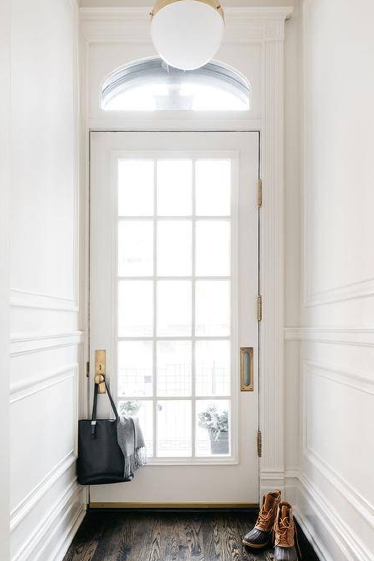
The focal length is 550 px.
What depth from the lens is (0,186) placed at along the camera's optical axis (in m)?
1.36

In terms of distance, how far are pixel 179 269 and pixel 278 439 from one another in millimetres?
1018

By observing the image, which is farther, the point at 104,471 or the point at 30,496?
the point at 104,471

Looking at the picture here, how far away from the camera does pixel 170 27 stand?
195 cm

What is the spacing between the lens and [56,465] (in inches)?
93.4

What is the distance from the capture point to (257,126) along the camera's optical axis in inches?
115

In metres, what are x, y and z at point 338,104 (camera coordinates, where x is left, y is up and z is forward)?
(-0.63, 0.73, 2.27)

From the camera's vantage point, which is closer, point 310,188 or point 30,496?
point 30,496

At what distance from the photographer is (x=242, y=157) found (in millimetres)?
2922

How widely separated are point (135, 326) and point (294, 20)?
72.5 inches

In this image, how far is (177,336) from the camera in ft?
9.51

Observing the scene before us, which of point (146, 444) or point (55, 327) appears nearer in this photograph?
point (55, 327)

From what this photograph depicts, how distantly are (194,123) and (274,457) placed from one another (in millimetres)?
1800

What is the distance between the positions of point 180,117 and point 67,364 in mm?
1407

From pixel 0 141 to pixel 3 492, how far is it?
87 cm

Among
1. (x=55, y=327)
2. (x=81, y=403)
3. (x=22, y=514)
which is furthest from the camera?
(x=81, y=403)

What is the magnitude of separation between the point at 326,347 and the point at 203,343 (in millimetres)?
717

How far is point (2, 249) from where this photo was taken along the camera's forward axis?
4.55ft

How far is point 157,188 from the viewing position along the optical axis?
2919 mm

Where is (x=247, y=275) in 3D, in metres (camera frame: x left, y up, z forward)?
(-0.32, 0.03, 2.91)

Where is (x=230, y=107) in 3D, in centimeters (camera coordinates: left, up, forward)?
(-24, 95, 300)

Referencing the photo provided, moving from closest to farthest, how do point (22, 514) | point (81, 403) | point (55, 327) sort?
point (22, 514), point (55, 327), point (81, 403)

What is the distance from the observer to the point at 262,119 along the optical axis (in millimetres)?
2918
